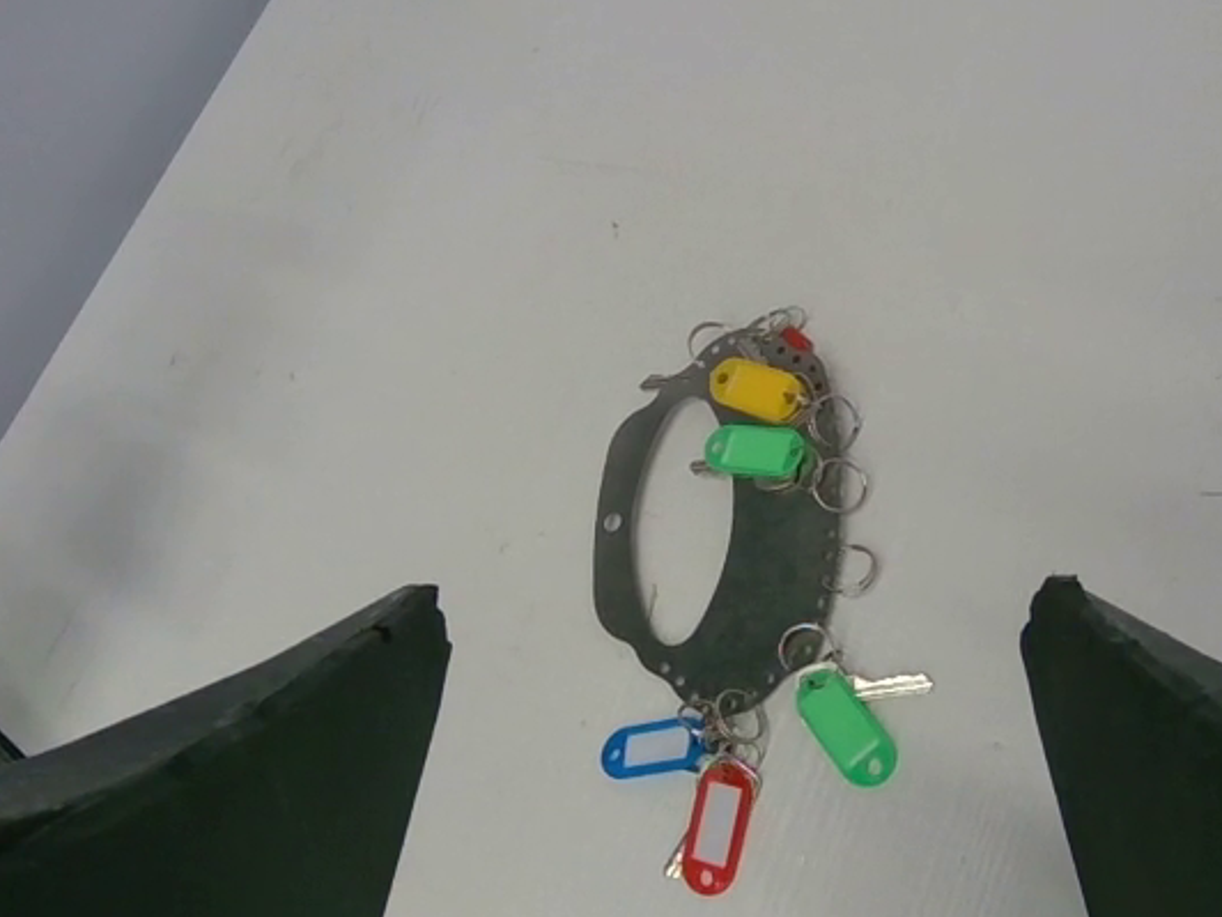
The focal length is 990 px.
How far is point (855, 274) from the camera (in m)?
0.457
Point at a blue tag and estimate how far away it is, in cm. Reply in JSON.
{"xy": [651, 750], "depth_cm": 41.0}
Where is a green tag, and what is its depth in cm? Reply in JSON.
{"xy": [752, 451], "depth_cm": 43.0}
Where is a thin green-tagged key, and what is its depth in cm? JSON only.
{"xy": [839, 718], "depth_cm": 37.4}
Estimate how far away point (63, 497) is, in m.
0.682
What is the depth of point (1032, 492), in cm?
38.1
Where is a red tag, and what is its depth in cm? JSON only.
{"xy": [724, 791], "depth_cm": 38.8}
